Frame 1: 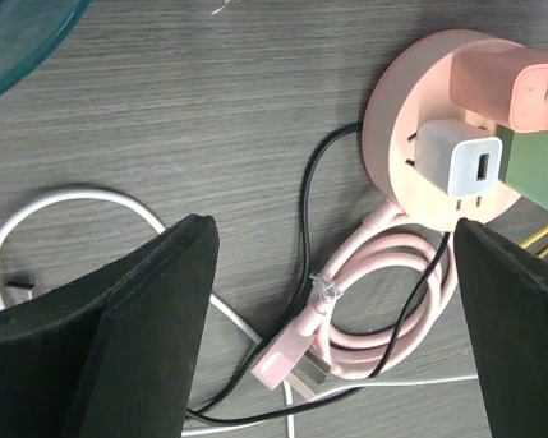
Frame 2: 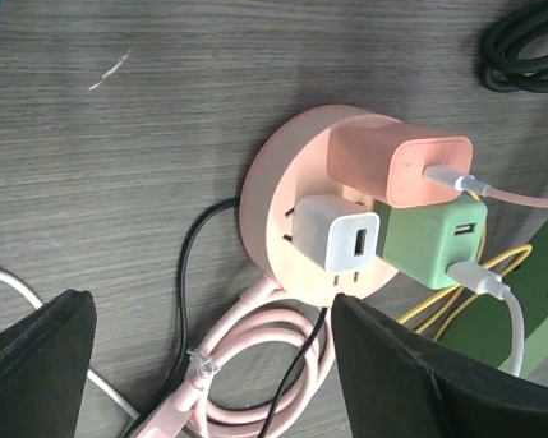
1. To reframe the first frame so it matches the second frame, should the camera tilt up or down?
up
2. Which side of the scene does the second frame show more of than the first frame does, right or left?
right
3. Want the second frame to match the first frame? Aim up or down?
down
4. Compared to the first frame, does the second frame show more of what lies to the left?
no
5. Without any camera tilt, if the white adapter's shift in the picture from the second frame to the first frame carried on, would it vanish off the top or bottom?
top
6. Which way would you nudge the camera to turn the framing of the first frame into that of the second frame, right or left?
right
